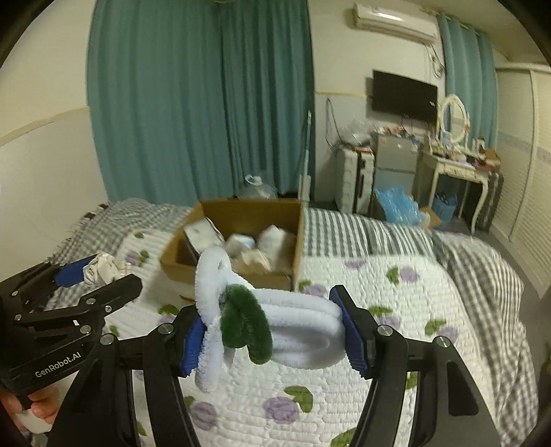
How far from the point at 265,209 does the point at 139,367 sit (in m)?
0.377

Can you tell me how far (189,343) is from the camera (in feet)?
0.219

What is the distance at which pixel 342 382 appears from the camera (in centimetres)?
21.7

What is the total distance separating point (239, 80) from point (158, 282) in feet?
6.861

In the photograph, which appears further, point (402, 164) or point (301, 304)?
point (402, 164)

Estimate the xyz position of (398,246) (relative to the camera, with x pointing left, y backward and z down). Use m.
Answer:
(-0.286, -0.436, 0.050)

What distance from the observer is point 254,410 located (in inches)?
7.71

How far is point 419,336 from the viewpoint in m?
0.243

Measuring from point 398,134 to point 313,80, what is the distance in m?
0.940

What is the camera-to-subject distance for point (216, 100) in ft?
5.603

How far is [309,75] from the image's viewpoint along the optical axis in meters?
1.696

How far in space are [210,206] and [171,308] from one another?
0.221 meters

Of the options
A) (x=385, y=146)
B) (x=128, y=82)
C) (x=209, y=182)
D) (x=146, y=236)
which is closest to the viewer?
(x=146, y=236)

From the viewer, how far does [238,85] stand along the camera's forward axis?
180.2 centimetres

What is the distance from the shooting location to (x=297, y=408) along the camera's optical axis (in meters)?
0.194

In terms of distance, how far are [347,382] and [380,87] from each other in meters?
2.162

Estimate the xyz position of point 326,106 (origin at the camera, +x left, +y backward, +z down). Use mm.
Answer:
(-486, -1794, -1128)

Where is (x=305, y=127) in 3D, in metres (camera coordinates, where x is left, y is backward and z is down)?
(-0.296, -1.978, -0.957)

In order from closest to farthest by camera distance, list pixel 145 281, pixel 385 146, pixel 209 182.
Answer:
pixel 145 281 < pixel 385 146 < pixel 209 182

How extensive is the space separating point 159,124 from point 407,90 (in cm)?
209.5

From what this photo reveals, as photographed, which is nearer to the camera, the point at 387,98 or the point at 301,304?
the point at 301,304

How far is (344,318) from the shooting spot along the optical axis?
8.5 cm

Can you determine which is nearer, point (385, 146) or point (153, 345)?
point (153, 345)
